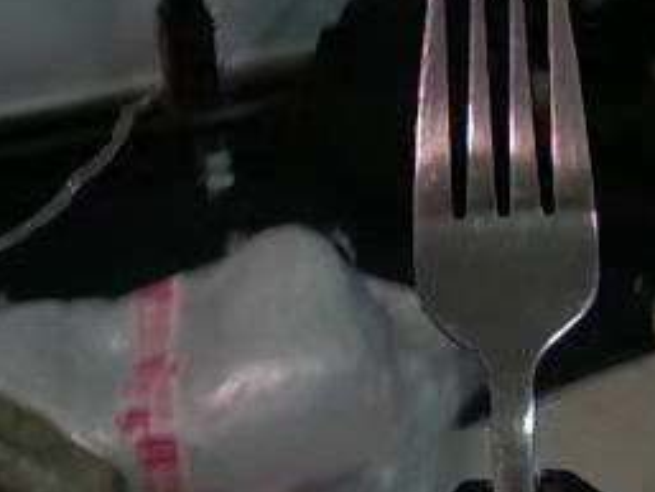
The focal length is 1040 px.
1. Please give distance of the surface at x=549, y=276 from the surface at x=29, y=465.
roughly 614 mm
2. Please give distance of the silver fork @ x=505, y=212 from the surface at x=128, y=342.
roughly 915 mm
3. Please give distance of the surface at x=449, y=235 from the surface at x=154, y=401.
roughly 812 mm
